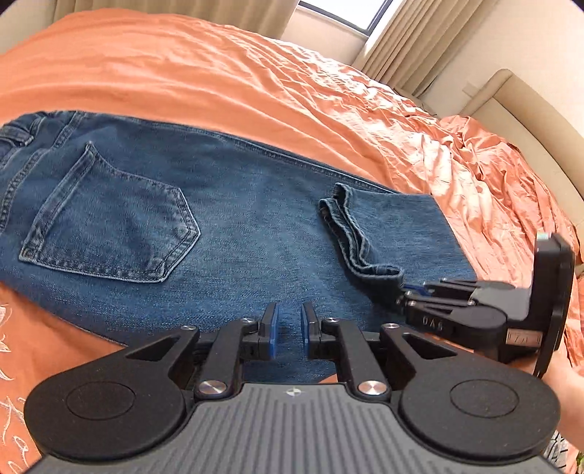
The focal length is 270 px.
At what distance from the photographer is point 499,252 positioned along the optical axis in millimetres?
553

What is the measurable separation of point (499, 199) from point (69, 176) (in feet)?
3.871

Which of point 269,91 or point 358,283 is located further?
point 269,91

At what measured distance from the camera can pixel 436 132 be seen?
90.5 cm

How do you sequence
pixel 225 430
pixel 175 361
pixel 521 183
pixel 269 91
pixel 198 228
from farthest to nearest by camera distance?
pixel 521 183 → pixel 269 91 → pixel 198 228 → pixel 175 361 → pixel 225 430

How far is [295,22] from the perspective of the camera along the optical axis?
1320 millimetres

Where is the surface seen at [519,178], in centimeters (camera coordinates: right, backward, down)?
(94.7, -84.0, -27.3)

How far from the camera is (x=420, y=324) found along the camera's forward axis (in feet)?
0.659

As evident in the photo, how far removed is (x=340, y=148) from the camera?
1.419ft

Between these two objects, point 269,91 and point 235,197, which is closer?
point 235,197

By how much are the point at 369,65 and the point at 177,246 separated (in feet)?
6.518

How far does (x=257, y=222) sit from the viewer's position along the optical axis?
9.97 inches

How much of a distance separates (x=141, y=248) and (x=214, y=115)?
24.4cm

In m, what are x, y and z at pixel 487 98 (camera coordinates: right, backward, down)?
(1.267, -1.276, -0.955)

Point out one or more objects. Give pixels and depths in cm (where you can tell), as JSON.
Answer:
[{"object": "hem", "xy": [350, 237], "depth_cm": 27.8}, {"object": "beige headboard", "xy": [529, 120]}, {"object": "pocket", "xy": [109, 229], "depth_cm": 16.0}, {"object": "jeans", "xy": [237, 226], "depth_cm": 23.7}]

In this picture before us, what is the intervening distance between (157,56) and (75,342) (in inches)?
20.97

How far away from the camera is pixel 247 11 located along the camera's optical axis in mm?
1131

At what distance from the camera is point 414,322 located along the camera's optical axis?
0.207m
